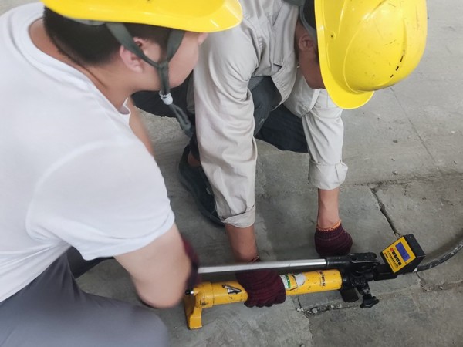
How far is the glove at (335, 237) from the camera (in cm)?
105.2
